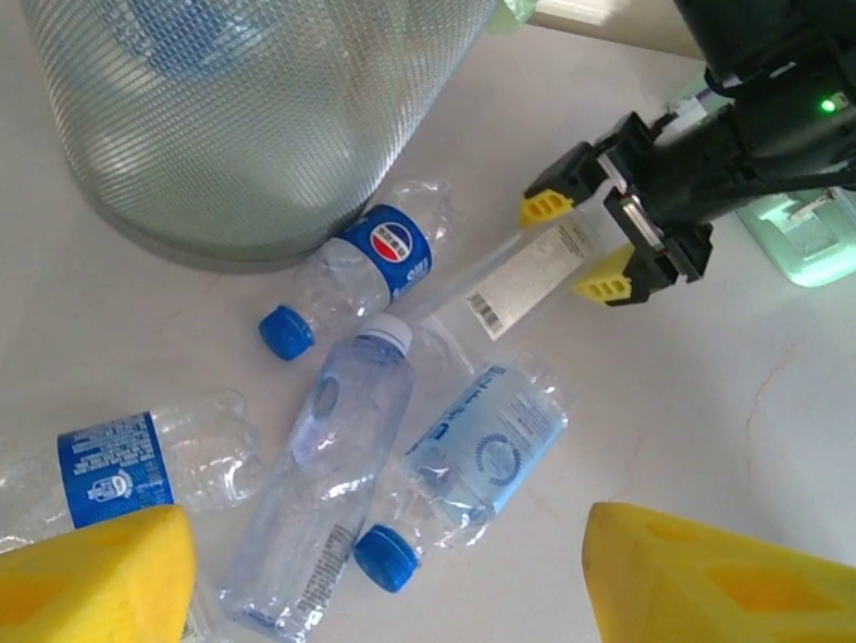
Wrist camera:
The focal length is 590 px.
Q1. Suppose wrapping paper unrolled sideways across the frame reached the white label @ <516, 287> first and the plain bottle @ <296, 548> second. Which edge, right or left, did it start at? Return JSON.
A1. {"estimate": "right"}

Q2. If things can only be pushed rightward in the camera's view, which of the white label @ <516, 287> or the plain bottle @ <296, 548> should be pushed to widen the gap between them? Return JSON.
A2. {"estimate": "the white label"}

